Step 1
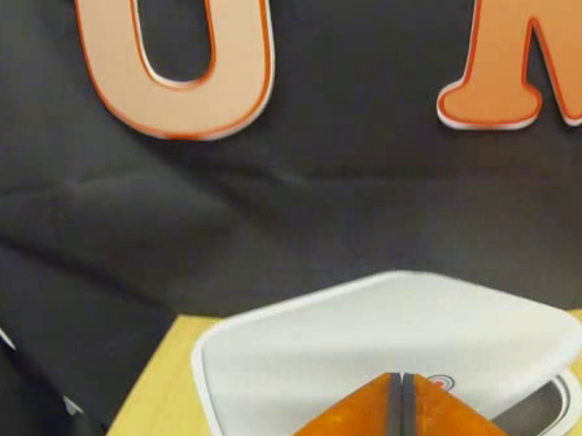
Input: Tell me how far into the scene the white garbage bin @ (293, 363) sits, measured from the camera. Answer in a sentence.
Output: The range from the camera to the white garbage bin @ (293, 363) is 258mm.
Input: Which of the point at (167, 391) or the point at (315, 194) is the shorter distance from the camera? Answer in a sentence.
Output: Weighing the point at (167, 391) against the point at (315, 194) for camera distance, the nearer is the point at (315, 194).
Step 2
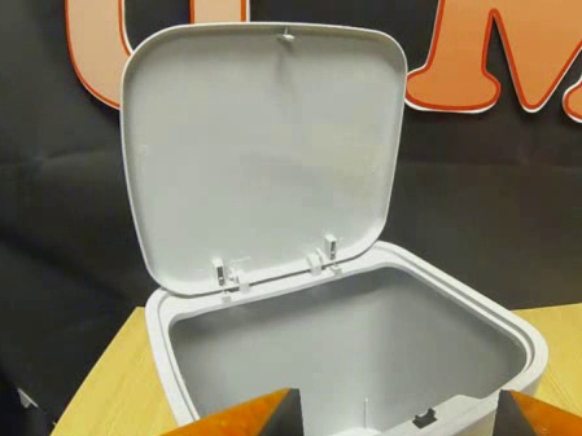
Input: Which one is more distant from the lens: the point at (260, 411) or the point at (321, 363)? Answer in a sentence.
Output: Out of the point at (260, 411) and the point at (321, 363), the one further from the camera is the point at (321, 363).
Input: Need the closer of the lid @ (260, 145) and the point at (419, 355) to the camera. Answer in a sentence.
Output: Between the lid @ (260, 145) and the point at (419, 355), the lens is nearest to the lid @ (260, 145).
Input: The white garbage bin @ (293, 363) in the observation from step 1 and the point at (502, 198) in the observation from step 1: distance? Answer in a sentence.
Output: The estimated distance from the point at (502, 198) in the observation from step 1 to the white garbage bin @ (293, 363) in the observation from step 1 is 377mm.
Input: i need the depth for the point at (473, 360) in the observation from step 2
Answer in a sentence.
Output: The depth at the point at (473, 360) in the observation from step 2 is 293mm.
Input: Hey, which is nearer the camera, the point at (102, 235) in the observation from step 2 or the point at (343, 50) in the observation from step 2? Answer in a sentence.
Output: Comparing how far the point at (102, 235) in the observation from step 2 and the point at (343, 50) in the observation from step 2 are from the camera, the nearer is the point at (343, 50) in the observation from step 2.
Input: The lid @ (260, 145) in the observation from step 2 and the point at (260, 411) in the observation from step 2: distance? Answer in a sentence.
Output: The estimated distance from the point at (260, 411) in the observation from step 2 to the lid @ (260, 145) in the observation from step 2 is 208mm.
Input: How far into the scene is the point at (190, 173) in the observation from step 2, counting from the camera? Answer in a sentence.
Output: The z-distance from the camera to the point at (190, 173) in the observation from step 2 is 279mm.
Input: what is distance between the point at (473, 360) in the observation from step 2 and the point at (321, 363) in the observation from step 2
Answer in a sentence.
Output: Measured point to point, the point at (473, 360) in the observation from step 2 and the point at (321, 363) in the observation from step 2 are 173mm apart.
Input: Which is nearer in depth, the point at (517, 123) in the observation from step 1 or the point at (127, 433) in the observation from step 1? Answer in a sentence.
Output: In the depth comparison of the point at (517, 123) in the observation from step 1 and the point at (127, 433) in the observation from step 1, the closer one is the point at (517, 123) in the observation from step 1.
